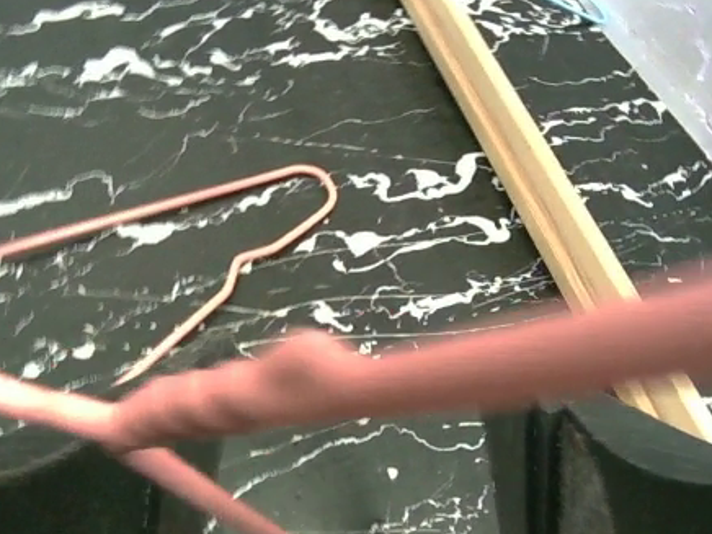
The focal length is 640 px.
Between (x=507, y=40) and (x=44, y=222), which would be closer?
(x=44, y=222)

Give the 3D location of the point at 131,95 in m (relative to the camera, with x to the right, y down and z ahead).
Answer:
(-0.130, -0.099, 0.379)

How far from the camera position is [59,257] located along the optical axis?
0.316 m

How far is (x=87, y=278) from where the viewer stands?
312 mm

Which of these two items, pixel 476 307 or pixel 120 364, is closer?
pixel 120 364

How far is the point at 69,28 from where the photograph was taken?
40.2 centimetres

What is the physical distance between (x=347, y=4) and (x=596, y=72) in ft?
0.607

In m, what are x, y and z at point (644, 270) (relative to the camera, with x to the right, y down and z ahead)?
(0.166, 0.002, 0.360)

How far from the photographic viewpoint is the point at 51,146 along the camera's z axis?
0.352 metres

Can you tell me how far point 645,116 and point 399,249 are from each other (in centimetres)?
21.9

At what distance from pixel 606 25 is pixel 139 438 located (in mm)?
500

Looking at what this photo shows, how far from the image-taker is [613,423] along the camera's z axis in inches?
3.38

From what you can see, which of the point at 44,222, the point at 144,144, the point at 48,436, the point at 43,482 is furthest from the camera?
the point at 144,144

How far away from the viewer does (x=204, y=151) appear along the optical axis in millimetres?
364

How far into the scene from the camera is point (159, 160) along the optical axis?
356mm

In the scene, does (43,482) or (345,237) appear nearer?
(43,482)

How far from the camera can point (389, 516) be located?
0.883ft

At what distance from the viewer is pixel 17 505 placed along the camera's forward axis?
59mm

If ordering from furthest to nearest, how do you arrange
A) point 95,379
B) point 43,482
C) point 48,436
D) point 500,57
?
point 500,57
point 95,379
point 48,436
point 43,482

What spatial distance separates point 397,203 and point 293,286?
0.081m

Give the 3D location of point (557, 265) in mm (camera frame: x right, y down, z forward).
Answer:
(107, -1, 334)

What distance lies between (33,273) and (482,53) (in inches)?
10.55
